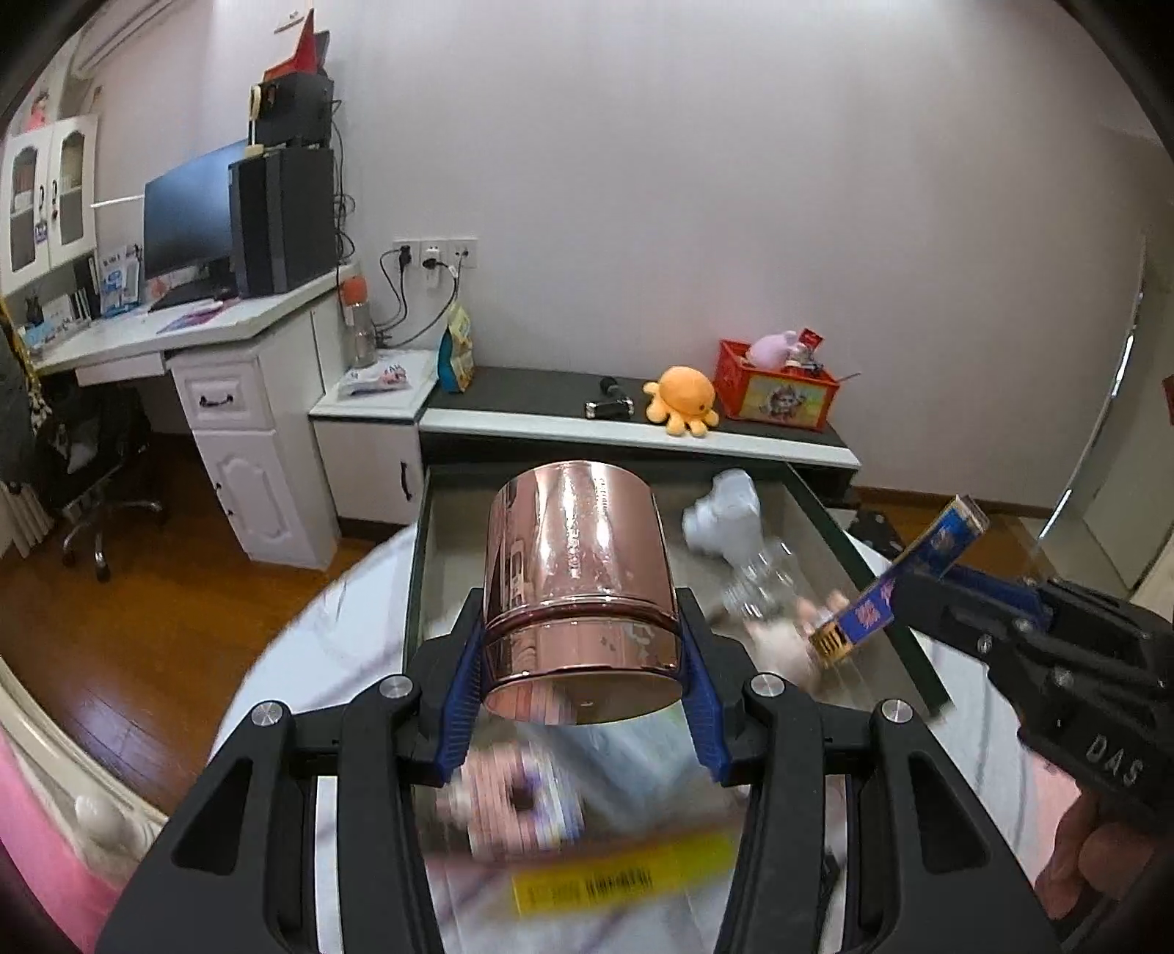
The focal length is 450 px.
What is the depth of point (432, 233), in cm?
107.4
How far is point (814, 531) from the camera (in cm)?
30.5
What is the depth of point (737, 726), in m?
0.069
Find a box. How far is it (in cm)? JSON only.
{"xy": [792, 398], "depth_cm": 114.0}
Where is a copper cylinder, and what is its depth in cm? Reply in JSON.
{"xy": [580, 601], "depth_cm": 8.4}
